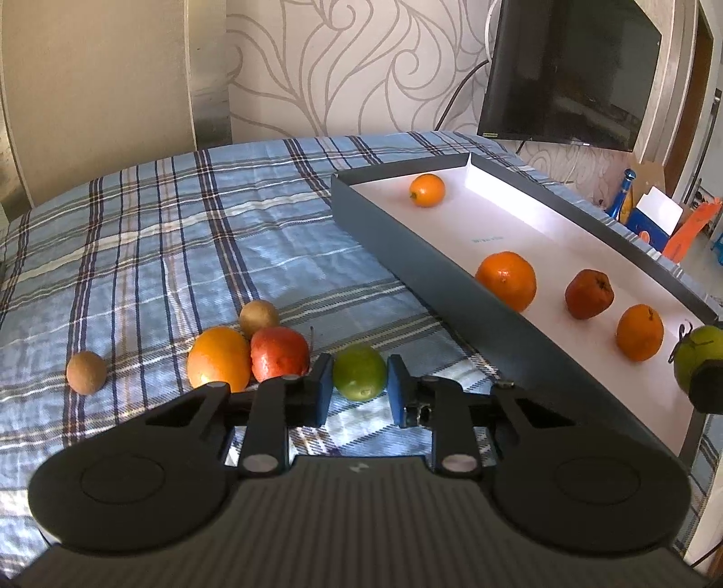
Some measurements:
I wonder if the tray wall at column 452, row 290 is further away from the camera than the red apple at column 279, row 354. -> Yes.
Can you tell if the lime at column 359, row 372 is more than 70 mm away from the camera? -> Yes.
Length of the straight line joining the lime at column 359, row 372 and the plaid bed at column 190, row 235? -> About 195 mm.
depth of the plaid bed at column 190, row 235 -> About 253 mm.
The red apple at column 279, row 354 and the tray wall at column 452, row 290: distance? -> About 97 mm.
Answer this for the image: pixel column 617, row 316 closer to the camera than pixel column 88, row 201? -> Yes.
